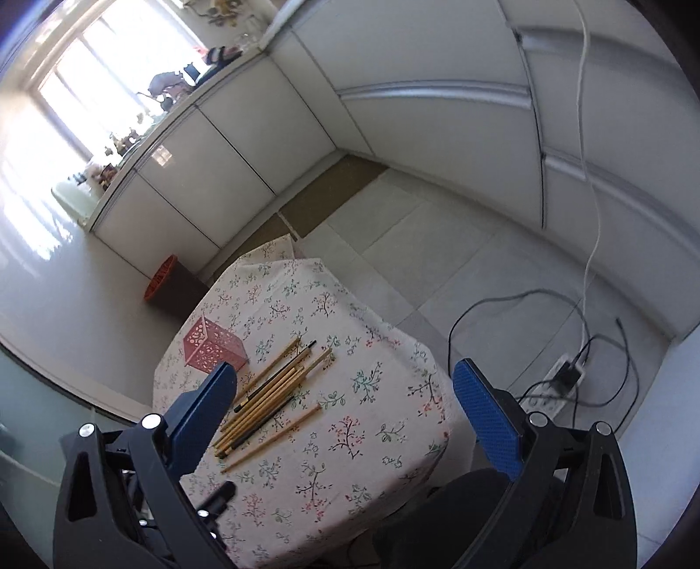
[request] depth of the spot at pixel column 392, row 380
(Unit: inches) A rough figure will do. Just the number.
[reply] 12
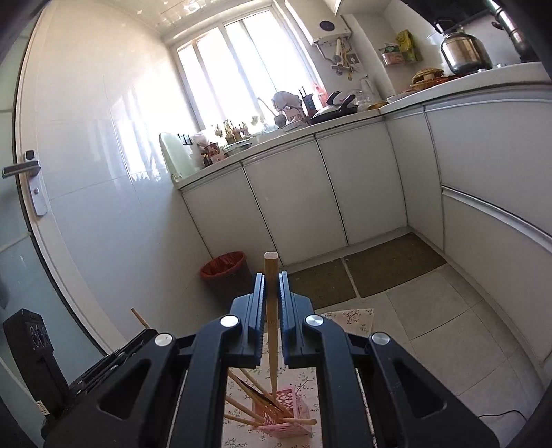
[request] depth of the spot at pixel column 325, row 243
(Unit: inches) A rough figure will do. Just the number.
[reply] 47
